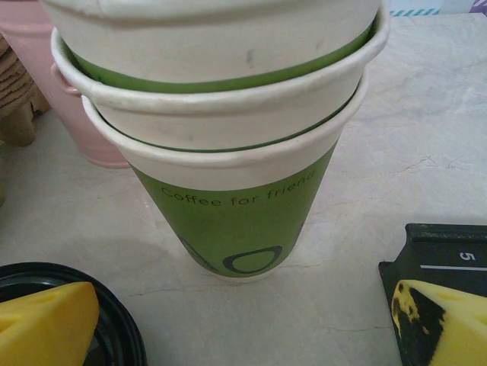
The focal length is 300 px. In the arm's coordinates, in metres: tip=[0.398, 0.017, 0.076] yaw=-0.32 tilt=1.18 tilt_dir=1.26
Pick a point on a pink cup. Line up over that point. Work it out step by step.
Pink cup: pixel (26, 26)
Spot straight below the gripper: (249, 347)
Error right in the picture ~ -0.104 m
Error up in the picture ~ 0.118 m
Picture right, in the arm's axes = (cos(yaw), sin(yaw)) = (cos(-0.32), sin(-0.32)) = (0.949, -0.315)
Picture up, in the arm's axes = (-sin(yaw), cos(yaw)) = (0.315, 0.949)
Move = error right * picture right + error up * picture up = -0.104 * (0.949, -0.315) + 0.118 * (0.315, 0.949) = (-0.062, 0.145) m
Target = tip + move = (0.398, 0.017) + (-0.062, 0.145) = (0.336, 0.162) m
Distance to move = sqrt((-0.062)**2 + 0.145**2) = 0.158 m
Lined up to begin with (within 0.02 m)? 0.158 >= 0.02, so no
